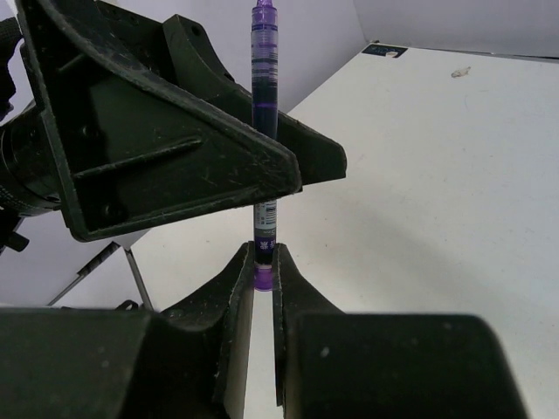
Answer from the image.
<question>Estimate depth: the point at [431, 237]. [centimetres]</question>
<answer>That's 41.6 centimetres.</answer>
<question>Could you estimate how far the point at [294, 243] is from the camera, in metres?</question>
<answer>Estimated at 0.508 metres.</answer>
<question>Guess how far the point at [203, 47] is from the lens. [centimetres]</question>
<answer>Estimated at 17.6 centimetres.</answer>
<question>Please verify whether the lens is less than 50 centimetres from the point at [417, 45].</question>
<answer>no</answer>
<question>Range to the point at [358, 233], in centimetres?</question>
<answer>Close to 46.9 centimetres.</answer>
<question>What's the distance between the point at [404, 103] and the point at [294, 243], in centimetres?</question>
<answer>~32.1 centimetres</answer>
